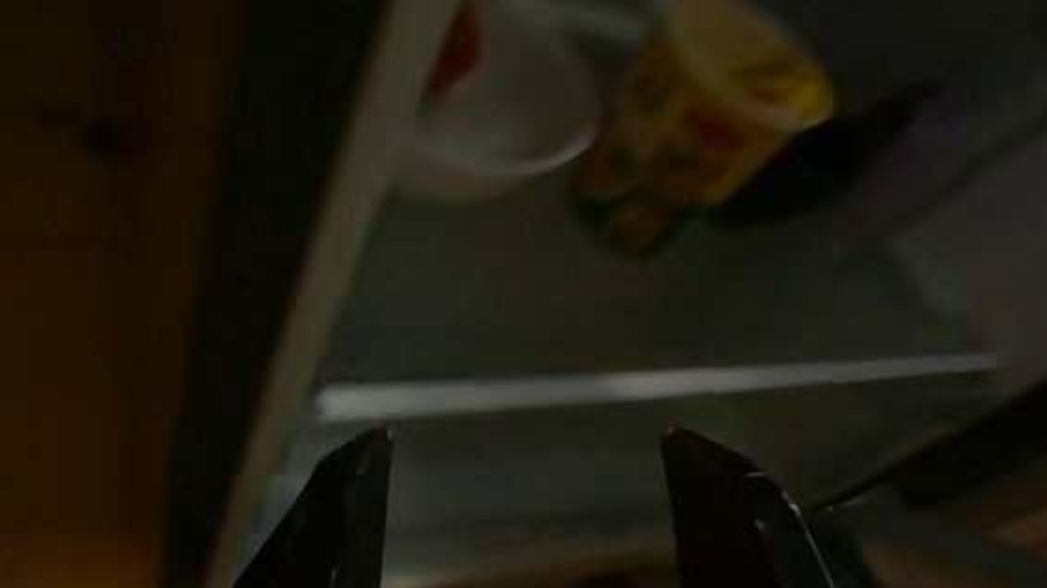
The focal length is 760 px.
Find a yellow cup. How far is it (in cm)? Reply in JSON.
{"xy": [721, 86], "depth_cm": 30.9}
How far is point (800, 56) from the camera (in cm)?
35.0
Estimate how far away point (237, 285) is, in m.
0.190
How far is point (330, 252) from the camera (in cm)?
18.2
